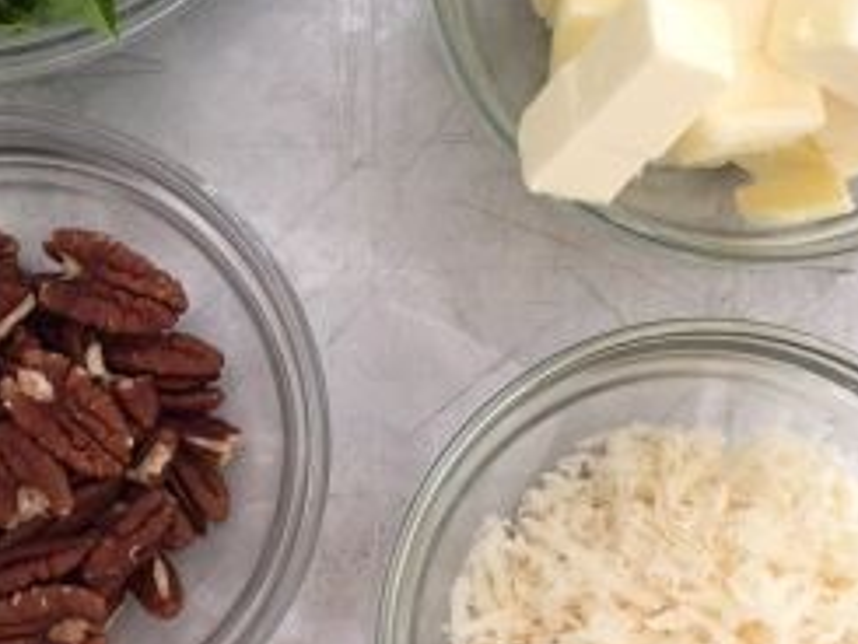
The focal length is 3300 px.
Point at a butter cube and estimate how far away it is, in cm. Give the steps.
Pixel: (625, 92)
Opposite edges: (534, 190), (712, 1)
Apparent size = √((712 − 534)² + (190 − 1)²) = 260 px
Real size ≈ 4.4 cm
Distance from the camera = focal length × real size / apparent size = 3300 × 4.4 / 260 = 55.8 cm
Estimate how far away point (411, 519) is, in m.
0.62
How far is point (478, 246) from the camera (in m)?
0.65
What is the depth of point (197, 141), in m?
0.65
